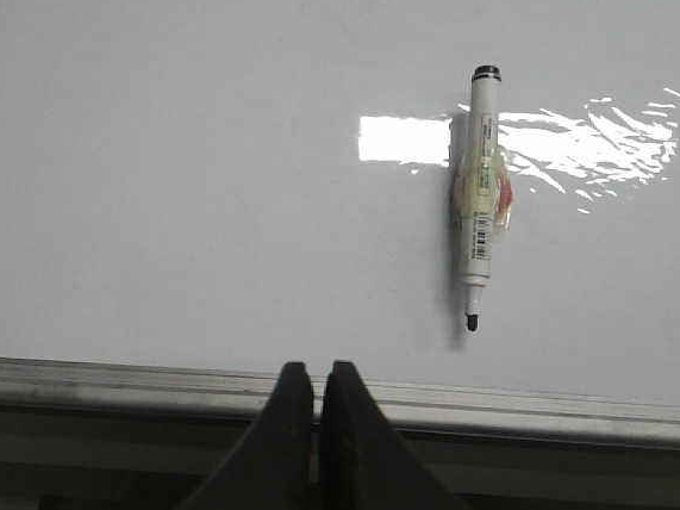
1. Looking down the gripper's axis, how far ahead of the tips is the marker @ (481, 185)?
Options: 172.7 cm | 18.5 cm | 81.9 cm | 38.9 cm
18.5 cm
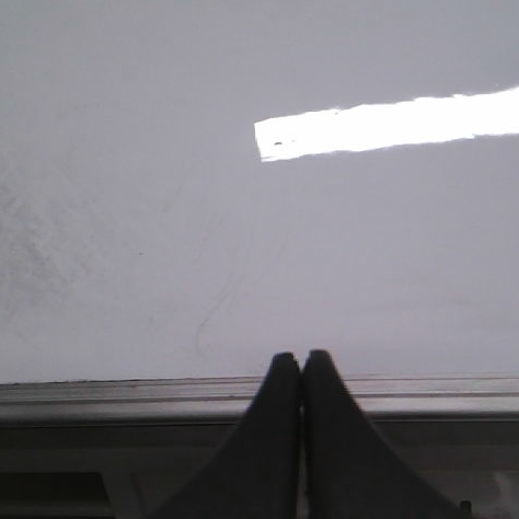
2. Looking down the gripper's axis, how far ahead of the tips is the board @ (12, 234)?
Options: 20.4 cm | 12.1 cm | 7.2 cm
20.4 cm
